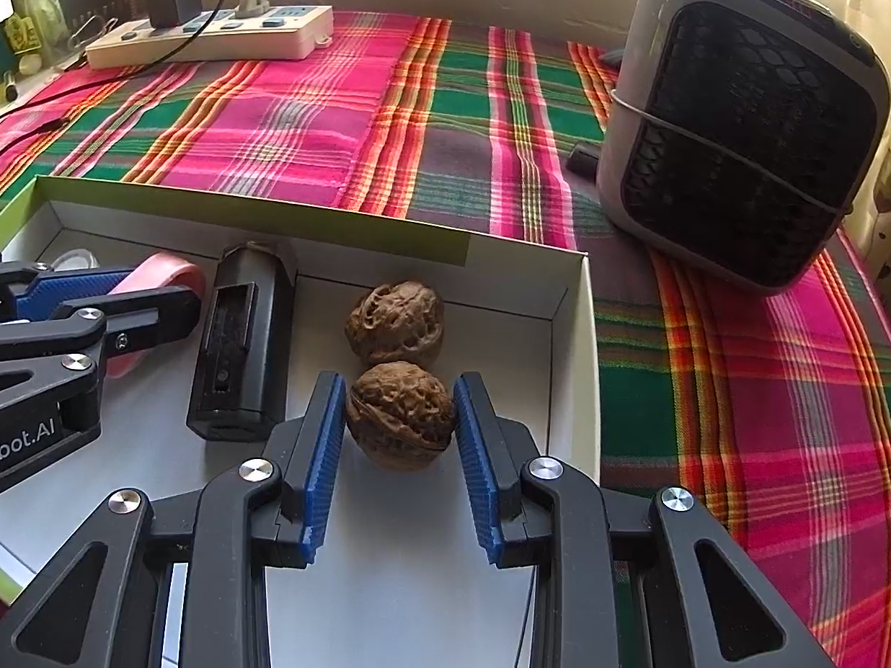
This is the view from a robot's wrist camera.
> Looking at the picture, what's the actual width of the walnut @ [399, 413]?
2.7 centimetres
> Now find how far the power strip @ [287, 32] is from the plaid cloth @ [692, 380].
33.4 centimetres
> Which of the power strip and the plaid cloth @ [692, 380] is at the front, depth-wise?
the plaid cloth
